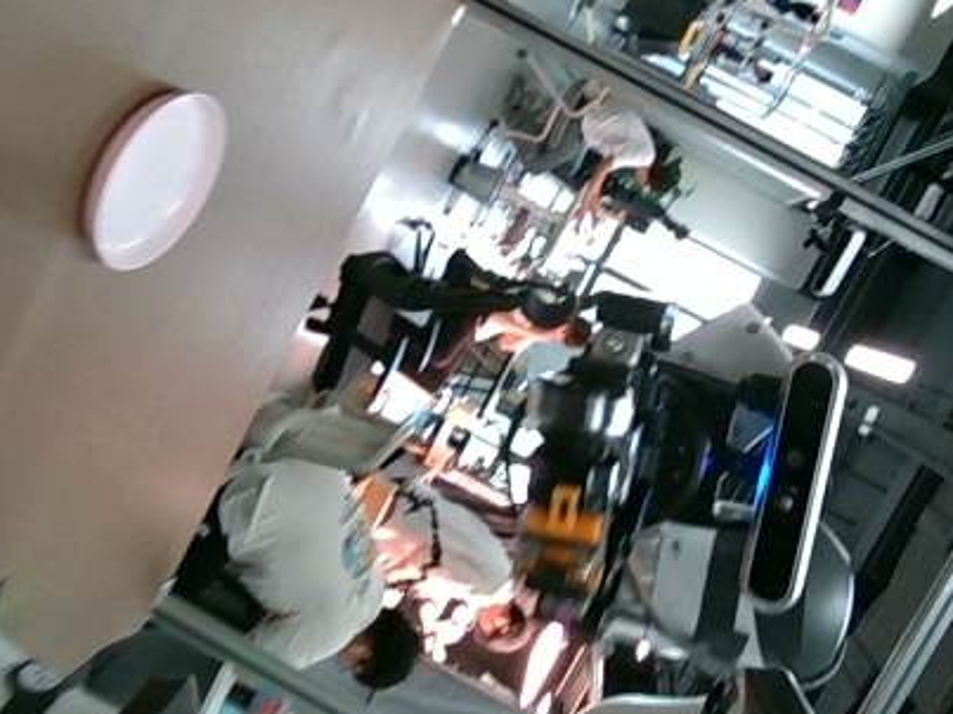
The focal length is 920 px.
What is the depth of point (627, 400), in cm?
37.4
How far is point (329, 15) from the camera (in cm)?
109.8
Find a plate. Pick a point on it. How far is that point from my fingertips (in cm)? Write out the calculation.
Where the fingertips would meet: pixel (477, 690), depth ≈ 16.4 cm
Plate: pixel (161, 157), depth ≈ 87.5 cm
Ahead = object depth − fingertip depth = 87.5 − 16.4 = 71.1 cm
Right of the fingertips ≈ -34.7 cm
Down from the fingertips ≈ -24.1 cm
Total distance = √(ahead² + right² + down²) = √(71.1² + (-34.7)² + (-24.1)²) = 82.7 cm
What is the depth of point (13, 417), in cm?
87.0
